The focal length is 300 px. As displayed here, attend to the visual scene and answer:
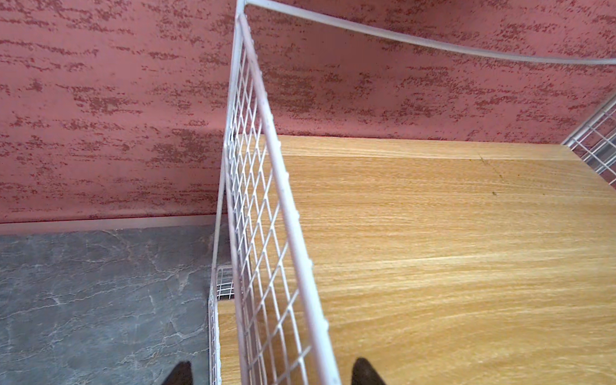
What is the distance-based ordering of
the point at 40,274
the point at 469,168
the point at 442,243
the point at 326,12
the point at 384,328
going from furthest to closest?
the point at 40,274, the point at 326,12, the point at 469,168, the point at 442,243, the point at 384,328

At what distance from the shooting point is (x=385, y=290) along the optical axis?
15.0 centimetres

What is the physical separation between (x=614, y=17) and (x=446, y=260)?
1.484 feet

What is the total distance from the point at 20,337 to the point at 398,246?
1.255ft

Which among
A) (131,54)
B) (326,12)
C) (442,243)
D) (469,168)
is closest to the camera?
(442,243)

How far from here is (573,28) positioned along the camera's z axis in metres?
0.418

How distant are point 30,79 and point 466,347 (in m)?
0.388

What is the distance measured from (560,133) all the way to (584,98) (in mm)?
69

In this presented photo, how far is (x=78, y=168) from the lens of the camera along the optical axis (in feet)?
1.124

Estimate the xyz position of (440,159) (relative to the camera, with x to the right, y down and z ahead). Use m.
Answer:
(0.094, -0.022, 0.237)

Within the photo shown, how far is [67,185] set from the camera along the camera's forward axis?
357 mm

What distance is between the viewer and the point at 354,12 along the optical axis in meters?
0.314

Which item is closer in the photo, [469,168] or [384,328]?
[384,328]

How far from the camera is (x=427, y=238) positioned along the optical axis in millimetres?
180

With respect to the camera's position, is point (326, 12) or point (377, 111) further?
point (377, 111)

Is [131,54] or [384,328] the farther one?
[131,54]

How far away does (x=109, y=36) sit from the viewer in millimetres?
258

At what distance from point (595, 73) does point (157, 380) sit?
2.253ft

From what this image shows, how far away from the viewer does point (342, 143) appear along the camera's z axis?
8.73 inches

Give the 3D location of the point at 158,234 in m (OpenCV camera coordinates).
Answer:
(-0.209, 0.055, 0.402)

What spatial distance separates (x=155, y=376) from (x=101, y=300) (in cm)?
10.7

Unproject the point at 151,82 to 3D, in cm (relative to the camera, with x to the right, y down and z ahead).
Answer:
(-16.0, -10.5, 29.8)

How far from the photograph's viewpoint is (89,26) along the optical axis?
24.8cm
